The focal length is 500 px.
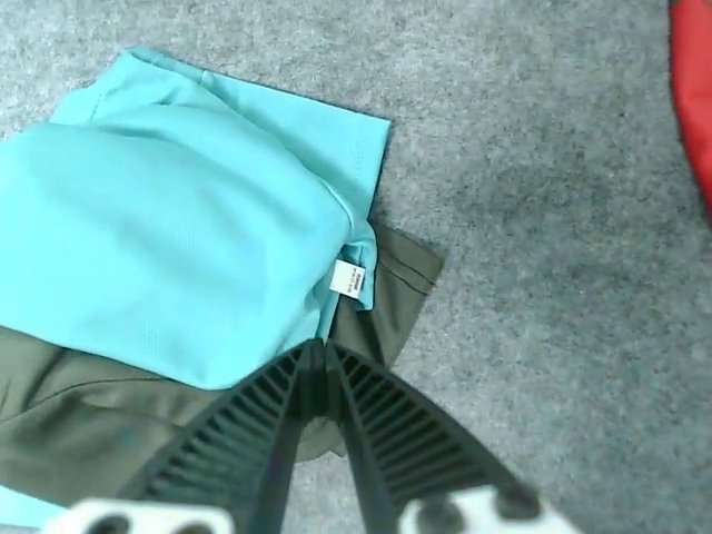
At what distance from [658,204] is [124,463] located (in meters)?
0.24

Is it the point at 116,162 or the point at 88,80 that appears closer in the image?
the point at 116,162

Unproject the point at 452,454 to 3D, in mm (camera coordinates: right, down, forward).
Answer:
(17, 32, 88)

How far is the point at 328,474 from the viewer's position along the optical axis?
0.23 m

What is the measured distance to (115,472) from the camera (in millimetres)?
191

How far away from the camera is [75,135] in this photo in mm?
184

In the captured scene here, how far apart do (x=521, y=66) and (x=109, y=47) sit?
0.630 ft

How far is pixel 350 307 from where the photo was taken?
0.698ft

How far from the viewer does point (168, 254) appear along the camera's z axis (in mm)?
183

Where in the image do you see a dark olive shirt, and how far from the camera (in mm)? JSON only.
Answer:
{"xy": [67, 423], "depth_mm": 181}

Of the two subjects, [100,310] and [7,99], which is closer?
[100,310]

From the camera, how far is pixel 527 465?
221mm

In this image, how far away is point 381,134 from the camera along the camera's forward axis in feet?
0.72

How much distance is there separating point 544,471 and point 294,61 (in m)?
0.21

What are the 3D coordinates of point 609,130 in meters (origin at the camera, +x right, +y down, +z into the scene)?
(0.109, -0.059, 0.218)

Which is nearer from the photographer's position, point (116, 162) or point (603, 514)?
point (116, 162)

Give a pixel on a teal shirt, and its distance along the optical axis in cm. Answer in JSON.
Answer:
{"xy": [167, 234], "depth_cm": 18.4}

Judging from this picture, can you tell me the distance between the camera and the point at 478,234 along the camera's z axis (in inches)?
8.80

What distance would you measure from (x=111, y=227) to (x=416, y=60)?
0.15 meters
